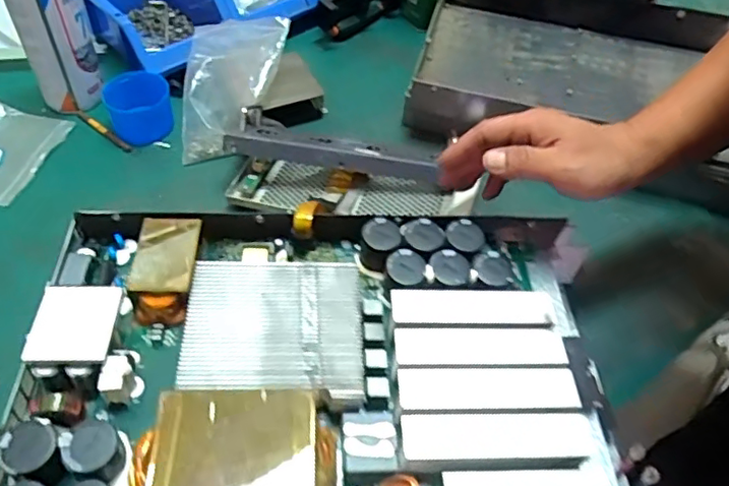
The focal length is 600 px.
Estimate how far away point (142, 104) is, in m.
0.601
